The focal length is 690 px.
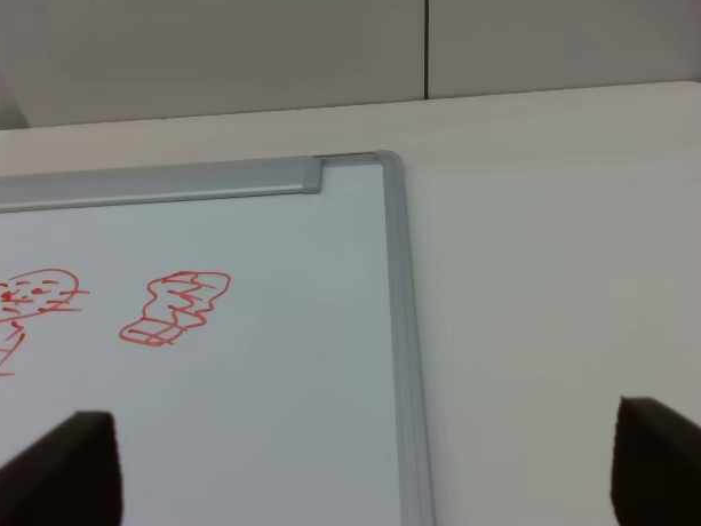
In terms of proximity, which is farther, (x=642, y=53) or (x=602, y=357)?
(x=642, y=53)

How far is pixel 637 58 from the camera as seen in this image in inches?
26.47

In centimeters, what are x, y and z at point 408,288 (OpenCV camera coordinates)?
(4.2, 1.9, 49.5)

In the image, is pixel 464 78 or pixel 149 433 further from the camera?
pixel 464 78

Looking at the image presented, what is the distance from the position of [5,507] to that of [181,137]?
0.62 meters

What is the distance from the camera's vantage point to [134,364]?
46.9cm

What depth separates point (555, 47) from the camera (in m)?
0.66

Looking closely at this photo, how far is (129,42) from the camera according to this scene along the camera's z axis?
652 mm

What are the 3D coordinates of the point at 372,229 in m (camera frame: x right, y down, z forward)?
(0.017, -0.027, 0.545)

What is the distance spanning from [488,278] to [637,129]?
0.23 m

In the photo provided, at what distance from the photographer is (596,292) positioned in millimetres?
480

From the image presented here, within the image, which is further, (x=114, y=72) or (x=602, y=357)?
(x=114, y=72)

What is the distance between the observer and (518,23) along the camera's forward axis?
25.38 inches

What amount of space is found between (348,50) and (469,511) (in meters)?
0.45

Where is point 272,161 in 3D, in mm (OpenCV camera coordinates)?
(-69, -90, 615)

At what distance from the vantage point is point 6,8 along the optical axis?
0.63 metres

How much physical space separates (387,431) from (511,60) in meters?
0.41

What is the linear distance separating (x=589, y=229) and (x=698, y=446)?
454mm

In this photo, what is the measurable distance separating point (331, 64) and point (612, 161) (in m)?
0.28

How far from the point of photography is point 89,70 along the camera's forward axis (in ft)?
2.20

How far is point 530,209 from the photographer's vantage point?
0.55 meters
